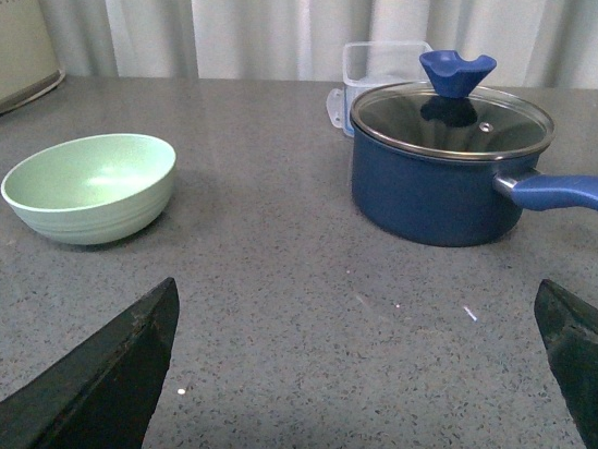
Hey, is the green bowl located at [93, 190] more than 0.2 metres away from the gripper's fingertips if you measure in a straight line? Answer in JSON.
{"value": true}
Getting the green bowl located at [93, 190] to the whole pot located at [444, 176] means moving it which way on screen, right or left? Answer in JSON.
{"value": "right"}
